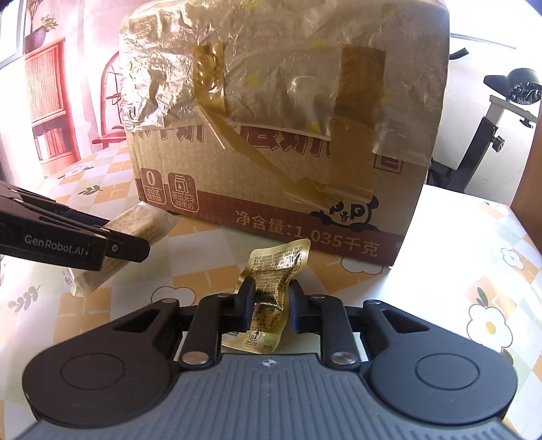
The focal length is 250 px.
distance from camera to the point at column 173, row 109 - 191 millimeters
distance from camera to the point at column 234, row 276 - 196 millimeters
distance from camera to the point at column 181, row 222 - 257 millimeters
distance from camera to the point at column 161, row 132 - 212 millimeters
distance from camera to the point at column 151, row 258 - 210 millimeters
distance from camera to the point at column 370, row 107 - 140 millimeters
